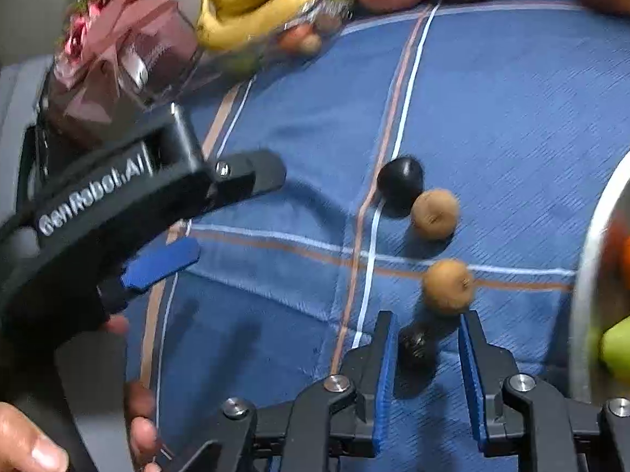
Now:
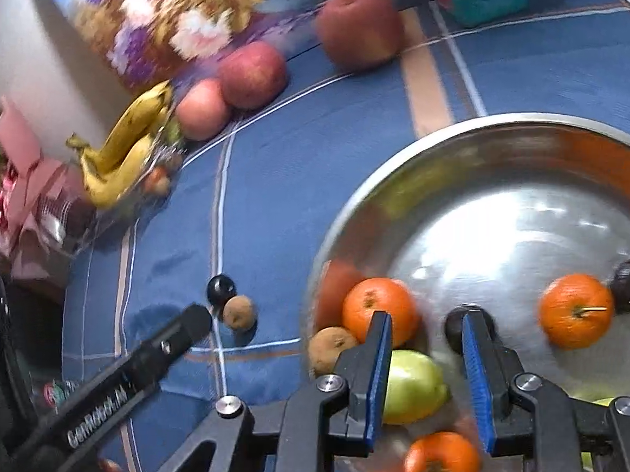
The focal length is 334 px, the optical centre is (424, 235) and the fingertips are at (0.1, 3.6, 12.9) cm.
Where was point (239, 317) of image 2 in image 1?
[441, 218]
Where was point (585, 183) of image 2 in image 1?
out of view
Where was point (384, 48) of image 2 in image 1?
out of view
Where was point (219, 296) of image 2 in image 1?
[405, 183]
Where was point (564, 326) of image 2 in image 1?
out of view
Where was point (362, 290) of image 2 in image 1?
out of view
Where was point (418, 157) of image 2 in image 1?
out of view
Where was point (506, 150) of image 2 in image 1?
out of view
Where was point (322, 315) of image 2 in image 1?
[607, 247]
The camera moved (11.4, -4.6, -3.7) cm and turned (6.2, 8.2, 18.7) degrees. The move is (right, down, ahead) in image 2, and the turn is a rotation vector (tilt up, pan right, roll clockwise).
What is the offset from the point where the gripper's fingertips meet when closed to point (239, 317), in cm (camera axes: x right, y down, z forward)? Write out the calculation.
Match in image 1: (441, 218)
Lens distortion: too large to triangulate
Depth by eye ~ 20.2 cm
Right of the camera ~ -12.9 cm
Down from the camera ~ 5.7 cm
From the fingertips = (right, down, depth) - fingertips = (-12.9, 5.7, 20.2) - (0.1, 3.6, 12.9) = (-13.0, 2.1, 7.3) cm
Is that point where the fingertips would close? no
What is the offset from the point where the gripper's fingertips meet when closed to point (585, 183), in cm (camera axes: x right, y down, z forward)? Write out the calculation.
Match in image 1: out of view, so can't triangulate
Depth by eye ~ 17.7 cm
Right of the camera ~ 9.4 cm
Down from the camera ~ -3.1 cm
From the fingertips = (right, down, depth) - fingertips = (9.4, -3.1, 17.7) - (0.1, 3.6, 12.9) = (9.3, -6.7, 4.8) cm
Is that point where the fingertips would close? no
